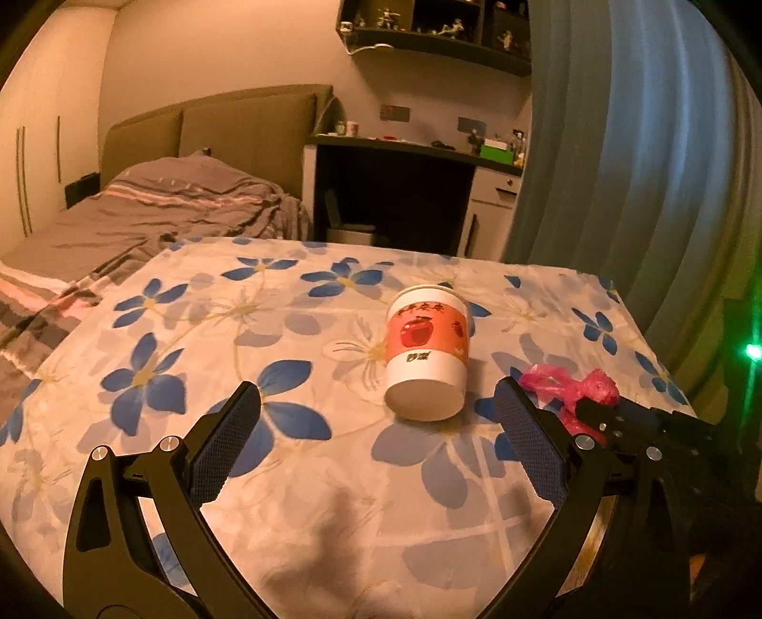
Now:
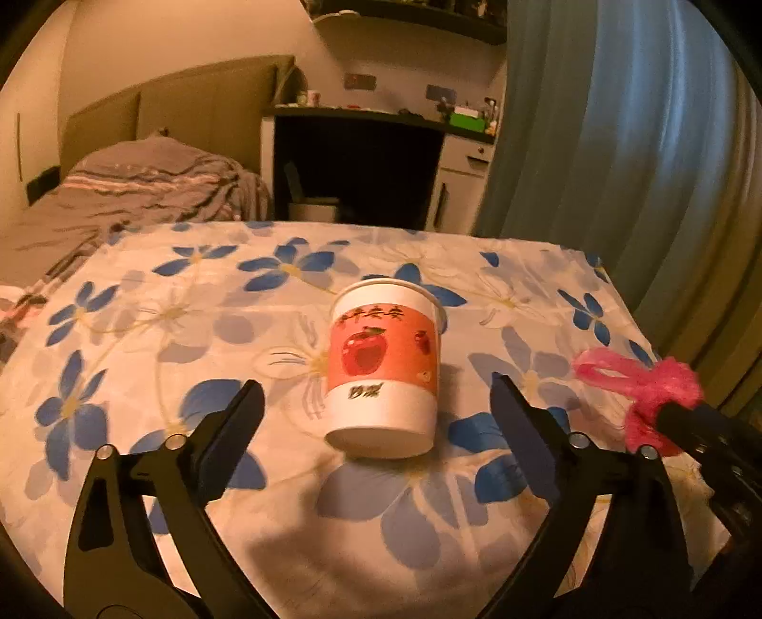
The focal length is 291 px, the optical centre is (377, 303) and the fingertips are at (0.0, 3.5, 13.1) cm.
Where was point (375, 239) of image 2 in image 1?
[416, 262]
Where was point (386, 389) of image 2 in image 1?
[433, 355]
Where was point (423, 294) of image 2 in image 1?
[459, 298]
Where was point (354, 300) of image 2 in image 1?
[408, 299]
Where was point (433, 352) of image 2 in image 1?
[465, 338]
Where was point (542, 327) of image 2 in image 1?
[555, 336]
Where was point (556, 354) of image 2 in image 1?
[566, 358]
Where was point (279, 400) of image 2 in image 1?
[343, 376]
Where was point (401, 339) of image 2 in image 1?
[443, 325]
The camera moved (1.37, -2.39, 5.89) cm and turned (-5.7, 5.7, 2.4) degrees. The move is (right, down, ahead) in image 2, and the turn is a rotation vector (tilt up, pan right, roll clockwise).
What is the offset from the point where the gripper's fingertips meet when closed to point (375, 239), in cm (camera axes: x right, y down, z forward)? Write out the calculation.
In image 1: (416, 262)
Lens distortion: small
With the camera's turn undone = (416, 262) rotated by (5.7, -5.7, -2.4) degrees = (385, 231)
Shift in x = 385 - 375 = 10 px
Pixels from centre = 385 - 377 = 8 px
Depth = (focal length · move right - pixels from centre · move ahead) / shift = (291 · 1.37 - 8 · 5.89) / 10 = (398.67 - 47.12) / 10 = 351.55 / 10 = 35.2 cm
Right of the camera ≈ -0.2 cm
Down from the camera ≈ -7.9 cm
Offset = (right, down, depth) - fingertips = (-0.2, -7.9, 35.2) - (0.0, 3.5, 13.1) = (-0.2, -11.4, 22.1) cm
Between the fingers? no
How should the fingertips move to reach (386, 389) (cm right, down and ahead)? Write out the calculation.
In image 1: (433, 355)
Lens distortion: small
With the camera's turn undone = (433, 355) rotated by (5.7, -5.7, -2.4) degrees = (404, 323)
Shift in y = 323 - 389 = -66 px
Pixels from centre = 323 - 303 = 20 px
Depth = (focal length · move down - pixels from centre · move ahead) / shift = (291 · (-2.39) - 20 · 5.89) / (-66) = (-695.49 - 117.8) / (-66) = -813.29 / (-66) = 12.3 cm
Right of the camera ≈ 0.4 cm
Down from the camera ≈ 3.8 cm
Offset = (right, down, depth) - fingertips = (0.4, 3.8, 12.3) - (0.0, 3.5, 13.1) = (0.4, 0.3, -0.8) cm
Between the fingers? yes
